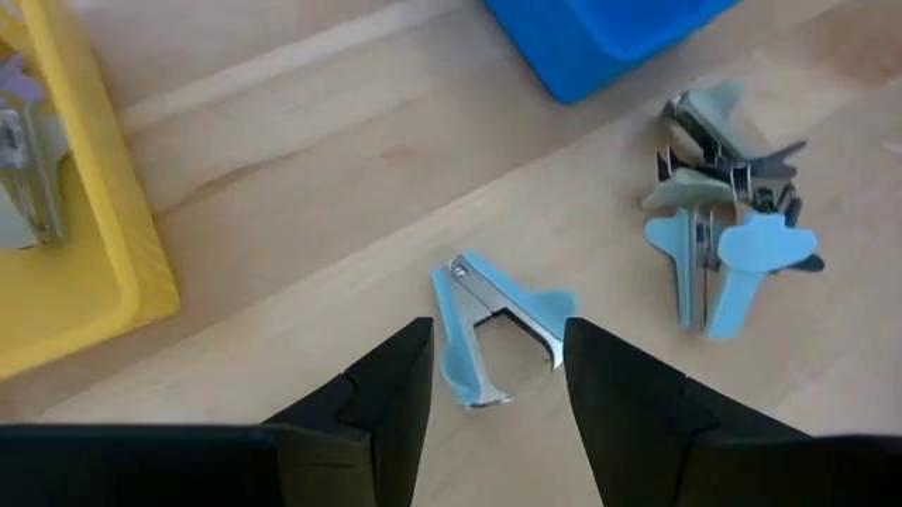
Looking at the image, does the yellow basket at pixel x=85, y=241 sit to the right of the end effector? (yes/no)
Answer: no
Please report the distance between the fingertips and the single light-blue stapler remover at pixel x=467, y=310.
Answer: around 0.056 metres
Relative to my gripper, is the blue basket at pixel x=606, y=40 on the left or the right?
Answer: right
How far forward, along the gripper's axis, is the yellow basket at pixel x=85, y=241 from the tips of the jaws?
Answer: around 0.060 metres
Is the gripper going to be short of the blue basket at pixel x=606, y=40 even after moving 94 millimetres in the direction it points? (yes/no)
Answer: no
